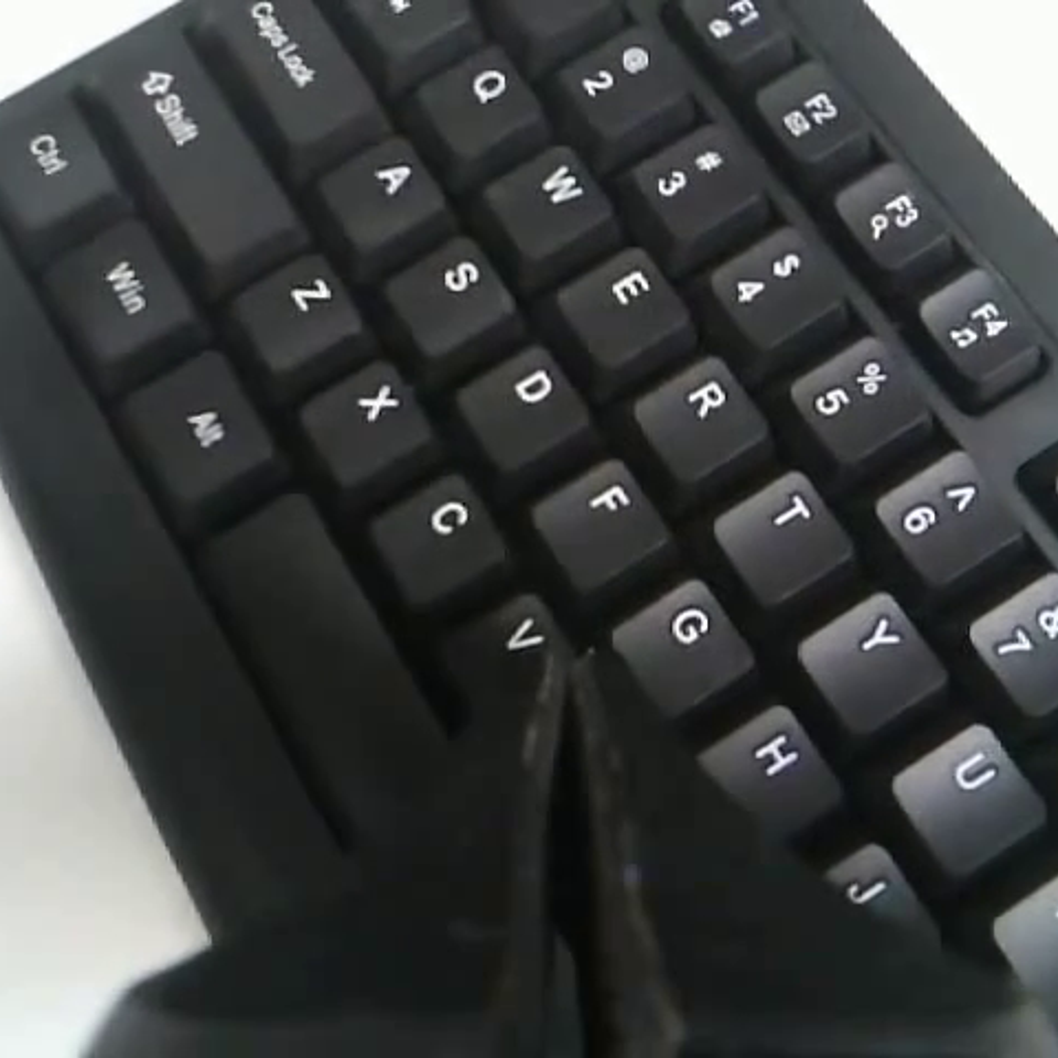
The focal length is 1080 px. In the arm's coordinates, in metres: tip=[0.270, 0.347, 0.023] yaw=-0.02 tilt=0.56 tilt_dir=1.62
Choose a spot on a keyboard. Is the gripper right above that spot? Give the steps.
Keyboard: at (413, 347)
Spot straight below the gripper: (565, 779)
Error right in the image ≈ -0.021 m
Error up in the image ≈ 0.058 m
Image right, in the arm's axes = (cos(yaw), sin(yaw)) = (cos(-0.02), sin(-0.02)) = (1.000, -0.020)
Image up, in the arm's axes = (-sin(yaw), cos(yaw)) = (0.020, 1.000)
Move = error right × image right + error up × image up = -0.021 × (1.000, -0.020) + 0.058 × (0.020, 1.000) = (-0.020, 0.058) m
Goal = tip + move = (0.270, 0.347) + (-0.020, 0.058) = (0.250, 0.405) m
Distance to move = √((-0.020)² + 0.058²) = 0.061 m
Lined up (within 0.02 m)? 0.061 ≥ 0.02, so no
